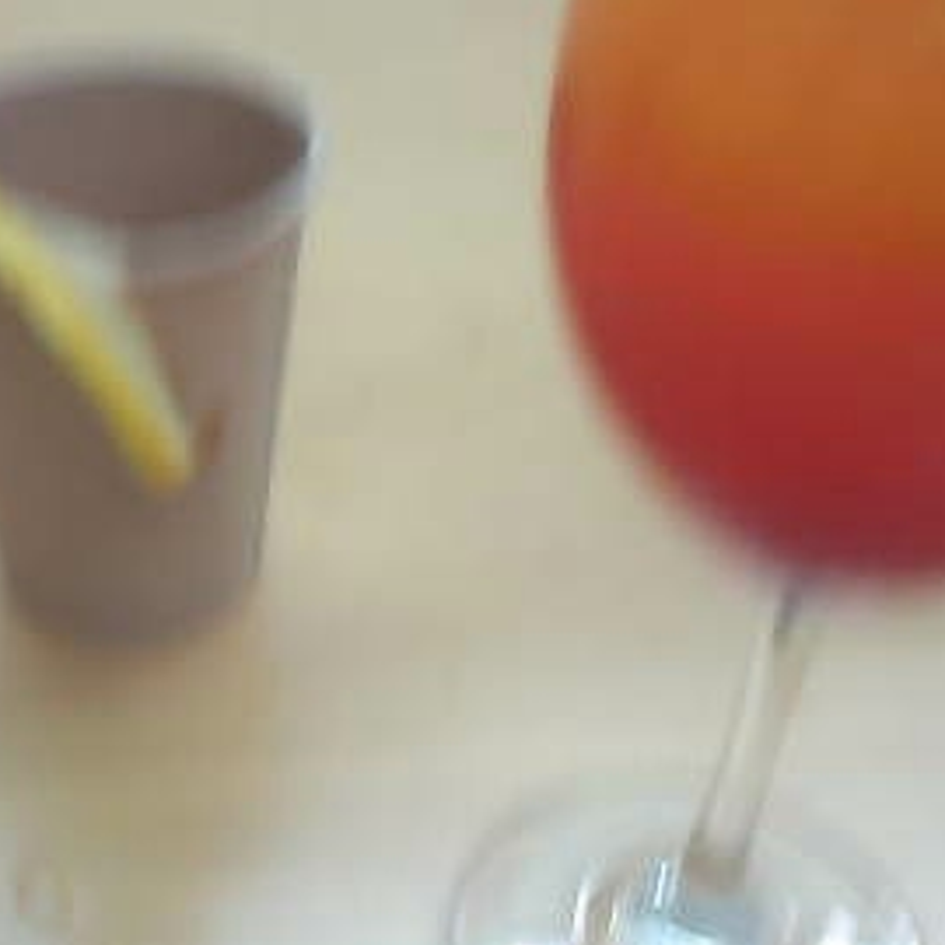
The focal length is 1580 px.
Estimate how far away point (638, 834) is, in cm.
27.3
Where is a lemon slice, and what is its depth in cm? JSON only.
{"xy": [57, 267], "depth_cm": 21.7}
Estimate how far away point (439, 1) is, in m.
0.525
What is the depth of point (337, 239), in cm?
41.7
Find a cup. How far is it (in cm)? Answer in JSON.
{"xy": [183, 152], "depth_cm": 29.4}
